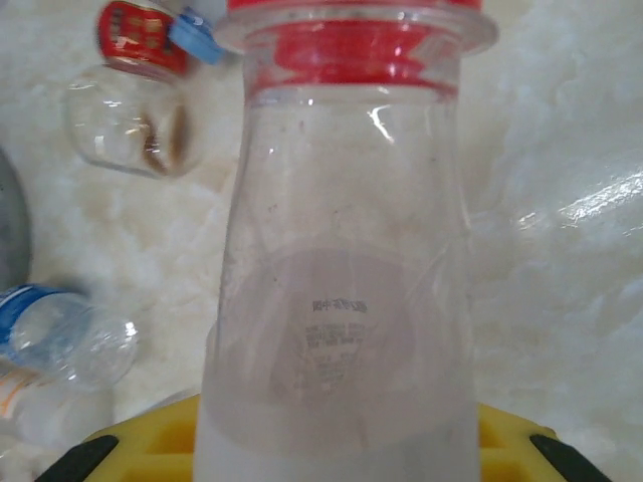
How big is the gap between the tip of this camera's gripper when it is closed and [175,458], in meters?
0.04

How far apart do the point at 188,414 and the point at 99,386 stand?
274 millimetres

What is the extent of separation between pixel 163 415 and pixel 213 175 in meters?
0.24

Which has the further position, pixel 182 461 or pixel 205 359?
pixel 205 359

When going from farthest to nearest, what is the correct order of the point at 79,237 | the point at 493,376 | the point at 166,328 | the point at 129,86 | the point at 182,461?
the point at 79,237 > the point at 166,328 > the point at 129,86 > the point at 493,376 > the point at 182,461

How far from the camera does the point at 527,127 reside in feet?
0.69

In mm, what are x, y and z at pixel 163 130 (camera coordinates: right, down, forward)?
(-121, -88, 301)

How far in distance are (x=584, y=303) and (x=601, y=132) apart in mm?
89

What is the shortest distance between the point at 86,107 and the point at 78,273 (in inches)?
6.40

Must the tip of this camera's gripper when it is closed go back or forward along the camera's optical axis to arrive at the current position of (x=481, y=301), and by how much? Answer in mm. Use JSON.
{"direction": "forward", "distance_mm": 134}

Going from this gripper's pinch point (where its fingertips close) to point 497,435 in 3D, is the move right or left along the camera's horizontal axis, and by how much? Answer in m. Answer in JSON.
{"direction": "right", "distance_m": 0.028}

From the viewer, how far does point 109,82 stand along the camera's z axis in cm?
27.4

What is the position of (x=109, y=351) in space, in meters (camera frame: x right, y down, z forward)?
(-0.163, 0.082, 0.301)

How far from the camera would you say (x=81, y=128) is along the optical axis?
25.4 centimetres

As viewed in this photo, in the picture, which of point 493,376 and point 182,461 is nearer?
point 182,461

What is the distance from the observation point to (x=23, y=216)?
1.198 ft

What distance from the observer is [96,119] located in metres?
0.26

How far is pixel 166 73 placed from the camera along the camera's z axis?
265 mm

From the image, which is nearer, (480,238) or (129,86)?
(480,238)

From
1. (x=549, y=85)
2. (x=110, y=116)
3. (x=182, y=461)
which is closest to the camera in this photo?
(x=182, y=461)

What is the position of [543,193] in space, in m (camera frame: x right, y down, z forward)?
(0.118, -0.028, 0.210)

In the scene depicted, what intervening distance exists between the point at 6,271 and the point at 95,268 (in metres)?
0.09

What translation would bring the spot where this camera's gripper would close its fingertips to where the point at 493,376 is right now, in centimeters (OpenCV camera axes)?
(10.0, 4.1, 13.5)

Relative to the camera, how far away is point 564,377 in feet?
0.70

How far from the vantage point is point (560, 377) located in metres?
0.22

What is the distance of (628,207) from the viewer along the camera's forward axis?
19.6cm
